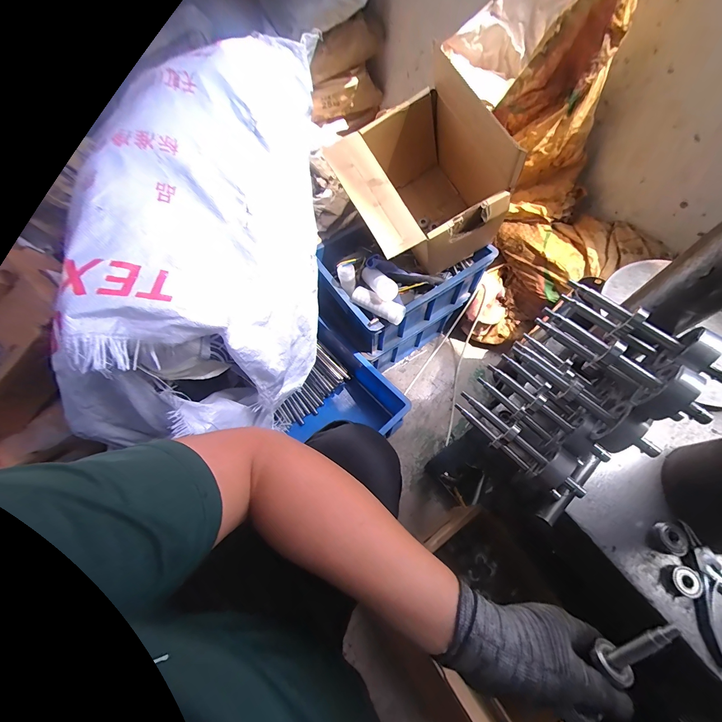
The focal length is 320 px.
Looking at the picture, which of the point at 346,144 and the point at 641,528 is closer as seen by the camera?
the point at 641,528

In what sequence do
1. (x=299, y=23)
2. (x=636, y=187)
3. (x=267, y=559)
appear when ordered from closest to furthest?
(x=267, y=559) → (x=636, y=187) → (x=299, y=23)

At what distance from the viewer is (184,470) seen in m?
0.269

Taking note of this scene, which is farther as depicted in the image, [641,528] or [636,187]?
[636,187]

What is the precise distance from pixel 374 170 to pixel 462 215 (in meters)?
0.213

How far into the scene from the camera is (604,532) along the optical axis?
0.406 m

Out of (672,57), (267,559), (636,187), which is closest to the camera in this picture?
(267,559)

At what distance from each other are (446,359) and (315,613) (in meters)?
0.762

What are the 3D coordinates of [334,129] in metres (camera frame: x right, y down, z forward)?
(-0.108, -0.937, 1.308)

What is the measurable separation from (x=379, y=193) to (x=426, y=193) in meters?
0.320

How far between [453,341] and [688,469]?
0.656m

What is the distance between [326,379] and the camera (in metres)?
0.931

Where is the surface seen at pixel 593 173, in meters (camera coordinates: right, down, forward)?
(0.623, -0.501, 0.865)

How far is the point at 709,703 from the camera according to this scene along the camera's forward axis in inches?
20.91

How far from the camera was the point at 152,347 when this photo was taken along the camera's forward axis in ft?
1.520

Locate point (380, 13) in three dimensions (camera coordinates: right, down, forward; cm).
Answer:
(6.8, -121.5, 113.1)

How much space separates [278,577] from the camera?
39.3 centimetres

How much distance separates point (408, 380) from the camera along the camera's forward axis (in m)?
0.984

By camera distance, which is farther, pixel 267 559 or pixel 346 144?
pixel 346 144

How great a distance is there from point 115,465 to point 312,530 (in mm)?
165

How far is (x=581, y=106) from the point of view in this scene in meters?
0.691

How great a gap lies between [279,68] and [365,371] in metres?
0.727

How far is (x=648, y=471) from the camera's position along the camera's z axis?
436 millimetres
